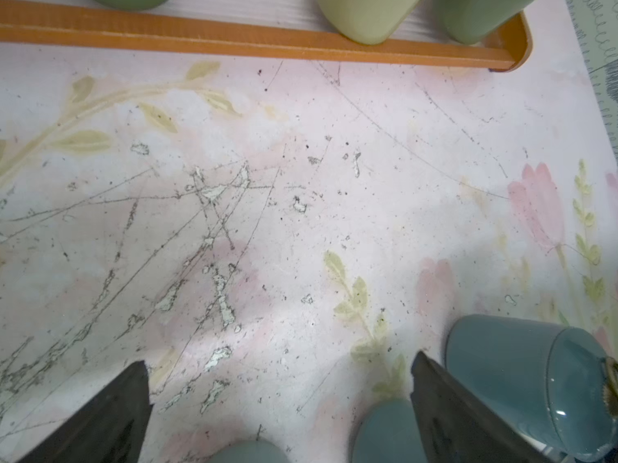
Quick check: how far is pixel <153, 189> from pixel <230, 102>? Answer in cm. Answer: 8.0
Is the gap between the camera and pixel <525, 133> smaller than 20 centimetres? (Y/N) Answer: N
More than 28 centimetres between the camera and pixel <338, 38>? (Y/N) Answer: N
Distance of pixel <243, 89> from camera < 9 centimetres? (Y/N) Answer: N
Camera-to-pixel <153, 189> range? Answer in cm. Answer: 16.1
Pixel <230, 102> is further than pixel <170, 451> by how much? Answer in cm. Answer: 4.1
